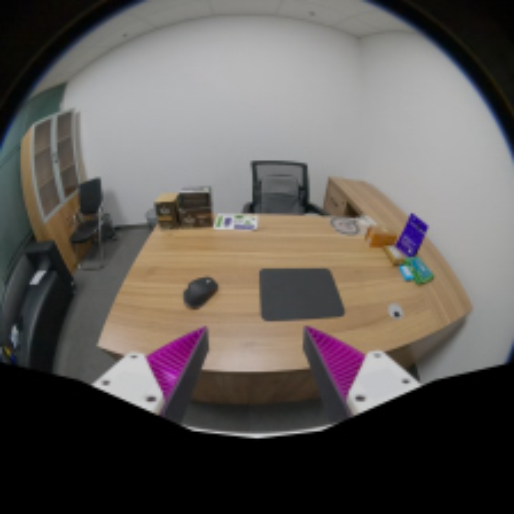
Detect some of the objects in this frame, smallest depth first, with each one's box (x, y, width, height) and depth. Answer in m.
1. black computer mouse: [184, 278, 34, 32]; 0.551 m
2. black mouse pad: [259, 268, 85, 53]; 0.605 m
3. green packet: [404, 257, 30, 28]; 0.659 m
4. purple box: [395, 213, 32, 44]; 0.725 m
5. brown cardboard box: [154, 193, 25, 36]; 0.785 m
6. orange box: [365, 225, 32, 23]; 0.794 m
7. brown cardboard box: [179, 186, 34, 41]; 0.823 m
8. black chair: [243, 161, 85, 55]; 1.293 m
9. wooden cabinet: [324, 179, 39, 39]; 1.458 m

